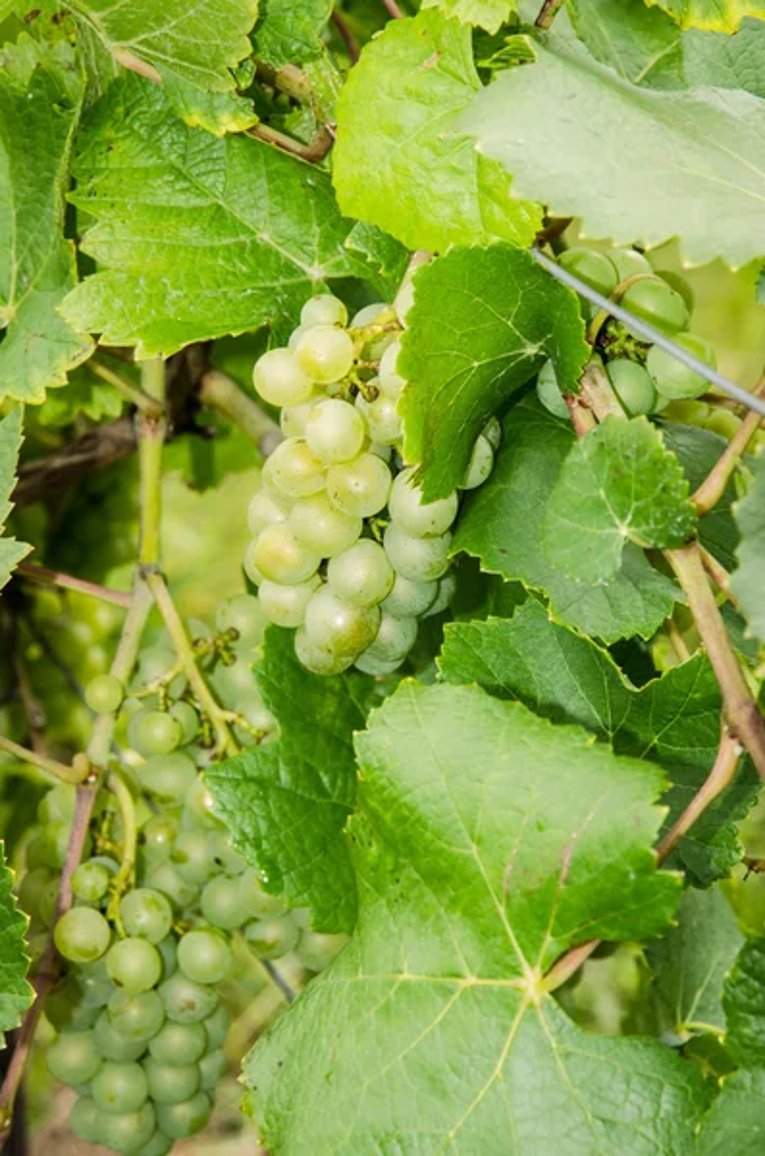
Is the large grape bunch seen at (x=349, y=496) less than 0.9 m from the camera? (yes/no) Answer: yes
From this vantage point, how far off is the grape leaf seen at (x=480, y=948) (meters)? Just the number. Answer: 0.439
Please verify whether the lens is less than 1 m from the single round grape seen at (x=340, y=623). (yes/no) Answer: yes
From the viewpoint of this shot, is the green grape seen at (x=677, y=370) under 0.7 m away? (yes/no) Answer: yes
Is pixel (x=12, y=257) or pixel (x=592, y=617) the nearer one? Answer: pixel (x=592, y=617)
Depth-wise, how much farther is pixel (x=355, y=27) than pixel (x=388, y=742) (meters)? Just the number. Answer: 0.181
